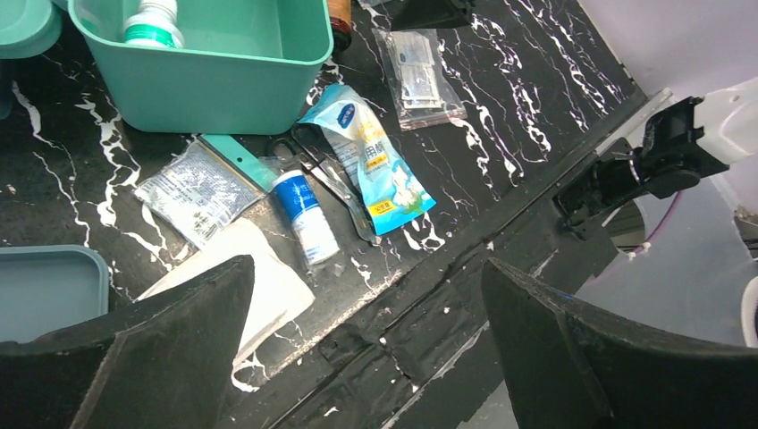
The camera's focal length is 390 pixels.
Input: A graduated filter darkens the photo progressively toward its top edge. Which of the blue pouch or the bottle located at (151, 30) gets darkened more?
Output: the bottle
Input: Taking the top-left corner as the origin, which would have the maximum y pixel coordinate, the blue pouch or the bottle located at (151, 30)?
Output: the blue pouch
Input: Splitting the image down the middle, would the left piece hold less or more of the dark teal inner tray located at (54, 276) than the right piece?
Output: more
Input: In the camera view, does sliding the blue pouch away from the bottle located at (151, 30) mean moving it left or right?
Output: right
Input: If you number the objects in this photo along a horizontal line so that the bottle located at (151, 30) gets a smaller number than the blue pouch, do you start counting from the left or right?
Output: left
